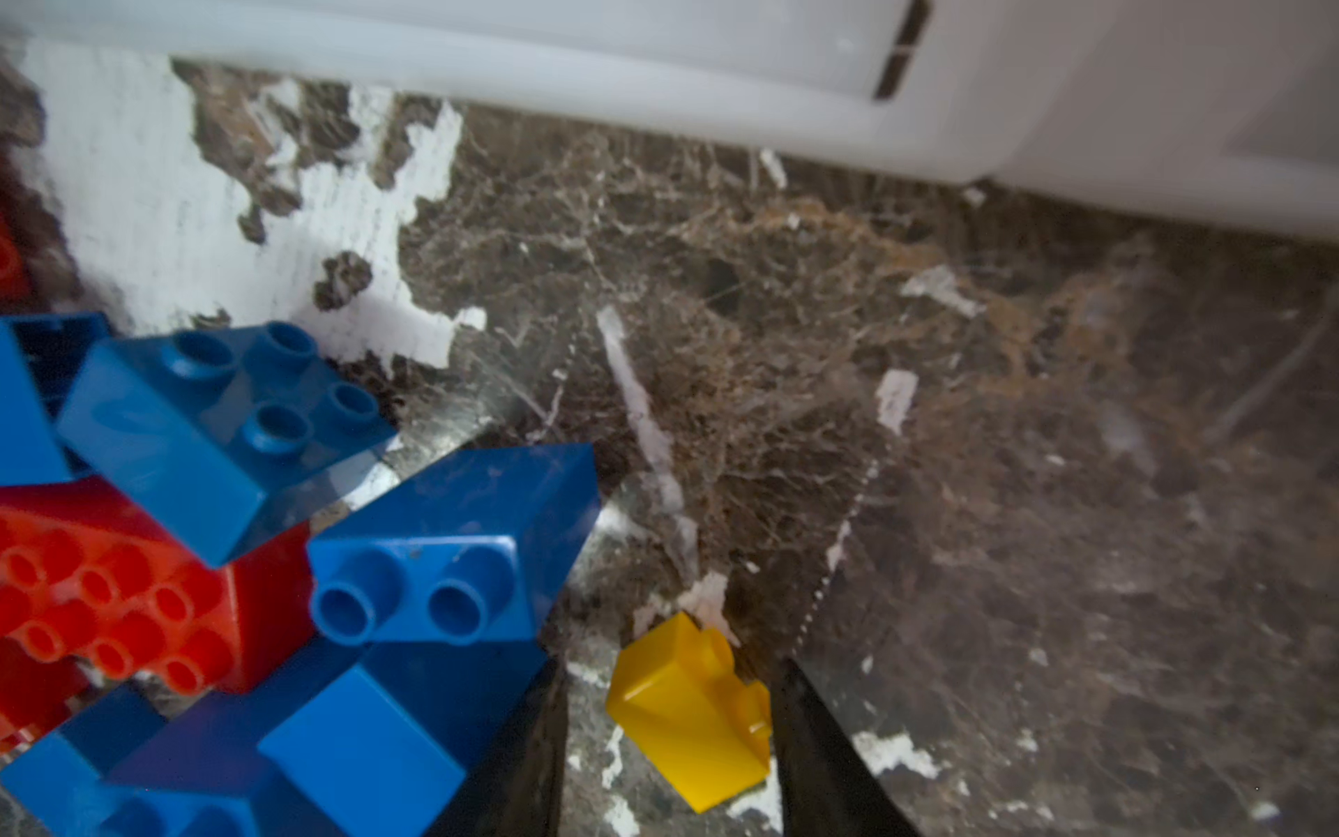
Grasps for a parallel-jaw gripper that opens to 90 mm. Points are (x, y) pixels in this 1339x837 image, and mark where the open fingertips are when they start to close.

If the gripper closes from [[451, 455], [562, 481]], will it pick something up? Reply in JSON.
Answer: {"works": false, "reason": "too_narrow"}

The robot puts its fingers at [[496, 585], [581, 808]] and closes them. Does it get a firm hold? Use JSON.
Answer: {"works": false, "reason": "finger_hits_object"}

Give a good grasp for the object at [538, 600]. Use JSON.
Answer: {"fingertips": [[345, 508], [678, 497]]}

